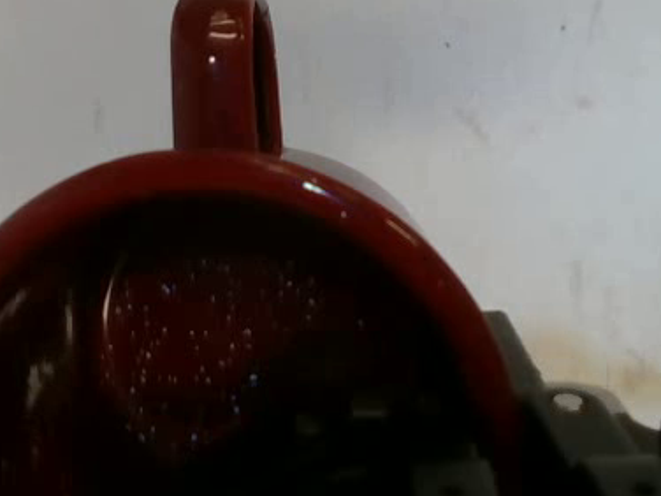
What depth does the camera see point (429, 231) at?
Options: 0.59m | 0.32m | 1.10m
0.32m
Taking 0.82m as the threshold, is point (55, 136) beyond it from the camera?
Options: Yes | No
No
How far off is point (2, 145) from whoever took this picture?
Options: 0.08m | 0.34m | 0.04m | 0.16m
0.34m
